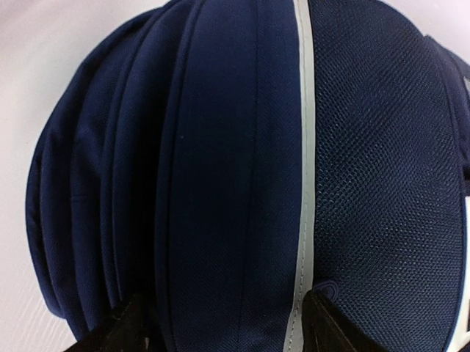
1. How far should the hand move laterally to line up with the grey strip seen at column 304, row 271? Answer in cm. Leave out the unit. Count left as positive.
-2.7
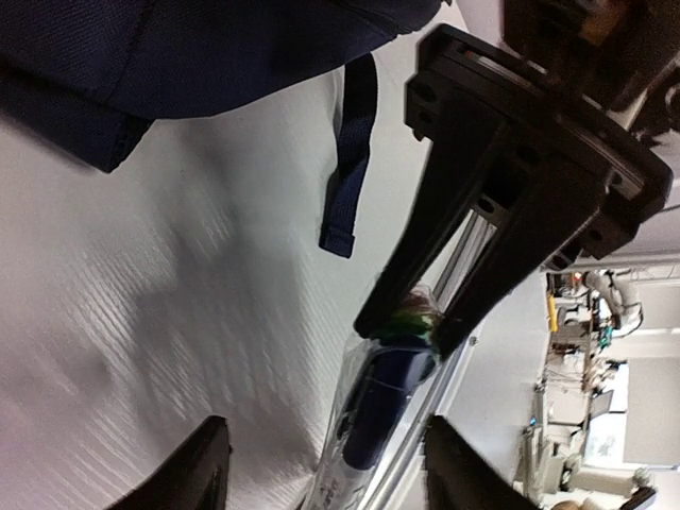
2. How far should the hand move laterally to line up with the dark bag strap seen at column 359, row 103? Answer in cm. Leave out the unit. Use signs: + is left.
-1.9
